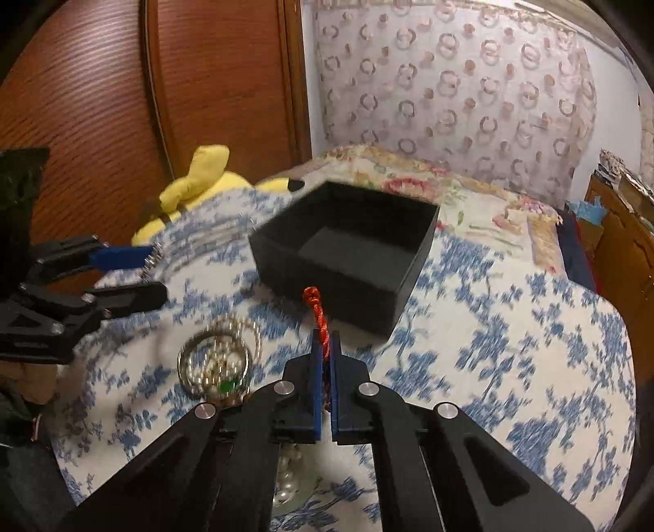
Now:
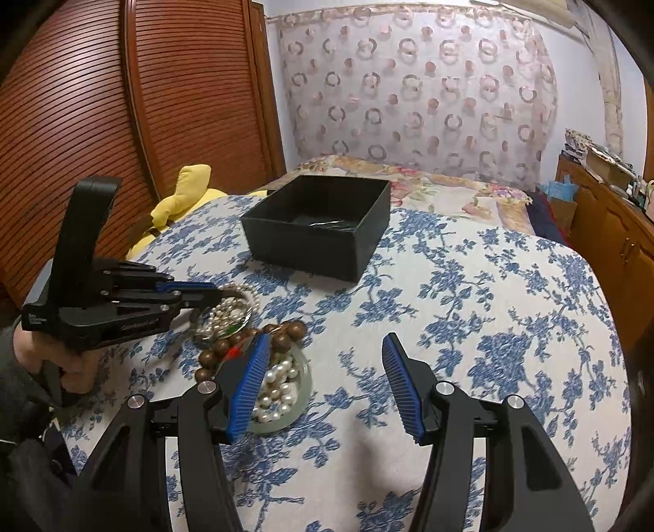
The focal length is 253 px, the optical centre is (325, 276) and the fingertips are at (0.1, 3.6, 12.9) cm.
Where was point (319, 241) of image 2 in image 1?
[346, 290]
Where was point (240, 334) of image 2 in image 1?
[235, 397]
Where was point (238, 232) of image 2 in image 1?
[248, 239]
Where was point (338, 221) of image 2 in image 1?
[373, 257]
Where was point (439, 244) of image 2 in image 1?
[484, 291]
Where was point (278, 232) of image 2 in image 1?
[295, 265]
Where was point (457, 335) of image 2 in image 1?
[490, 422]
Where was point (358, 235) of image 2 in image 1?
[400, 294]
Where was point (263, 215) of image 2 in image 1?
[278, 238]
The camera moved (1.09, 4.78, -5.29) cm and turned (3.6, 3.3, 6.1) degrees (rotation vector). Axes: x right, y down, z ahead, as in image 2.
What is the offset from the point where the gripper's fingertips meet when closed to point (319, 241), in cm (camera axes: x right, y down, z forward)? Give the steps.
In image 1: (346, 290)
Lens distortion: small
Corrected for the turn = (346, 290) rotated by (-3.6, -3.3, -6.1) degrees = (334, 304)
Parallax in y = 304 - 241 = 63 px
Pixels from centre = 304 - 276 = 28 px
Depth = (focal length * move down - pixels from centre * move ahead) / parallax = (253 * 4.78 - 28 * (-5.29)) / 63 = (1209.34 - (-148.12)) / 63 = 1357.46 / 63 = 21.5 cm
Right of the camera = (x - centre x) * depth / focal length = (319 - 325) * 21.5 / 253 = -0.5 cm
Down from the camera = (y - centre y) * depth / focal length = (241 - 276) * 21.5 / 253 = -3.0 cm
Offset = (right, down, depth) - fingertips = (-0.5, -3.0, 21.5) - (0.1, 3.6, 12.9) = (-0.6, -6.6, 8.6) cm
Is that point where the fingertips would close? no
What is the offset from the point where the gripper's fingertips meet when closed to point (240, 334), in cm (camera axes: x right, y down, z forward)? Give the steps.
In image 1: (235, 397)
Lens distortion: too large to triangulate
Depth by eye ~ 18.6 cm
Right of the camera ~ -6.6 cm
Down from the camera ~ 4.6 cm
Offset = (right, down, depth) - fingertips = (-6.6, 4.6, 18.6) - (0.1, 3.6, 12.9) = (-6.7, 1.0, 5.7) cm
Is that point where the fingertips would close? no
